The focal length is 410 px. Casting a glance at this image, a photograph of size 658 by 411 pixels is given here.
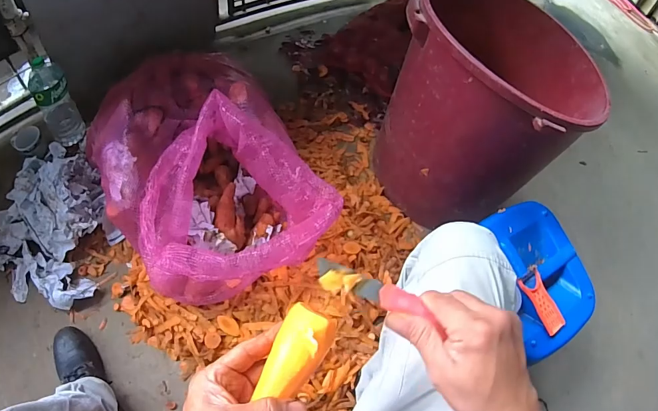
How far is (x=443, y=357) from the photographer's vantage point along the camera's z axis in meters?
0.29

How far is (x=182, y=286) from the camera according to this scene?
74.7cm

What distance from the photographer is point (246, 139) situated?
72.9cm

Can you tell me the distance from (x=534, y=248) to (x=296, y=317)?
60.3 cm

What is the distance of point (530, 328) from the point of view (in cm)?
61.9

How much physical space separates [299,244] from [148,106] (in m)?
0.44

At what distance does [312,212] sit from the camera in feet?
2.54

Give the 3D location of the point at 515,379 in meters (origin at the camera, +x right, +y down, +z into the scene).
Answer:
(0.152, 0.128, 0.278)

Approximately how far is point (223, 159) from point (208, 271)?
1.161 ft

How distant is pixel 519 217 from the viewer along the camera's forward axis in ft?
2.35

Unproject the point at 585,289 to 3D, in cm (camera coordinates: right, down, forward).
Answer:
(51.3, 13.6, 68.1)

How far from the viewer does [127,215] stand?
741mm

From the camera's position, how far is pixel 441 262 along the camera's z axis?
47.2cm

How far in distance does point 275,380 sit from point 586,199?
4.402ft

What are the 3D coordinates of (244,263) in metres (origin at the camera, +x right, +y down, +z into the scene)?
(-0.144, 0.099, 0.687)

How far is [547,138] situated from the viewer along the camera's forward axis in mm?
663

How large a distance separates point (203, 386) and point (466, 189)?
0.72 metres
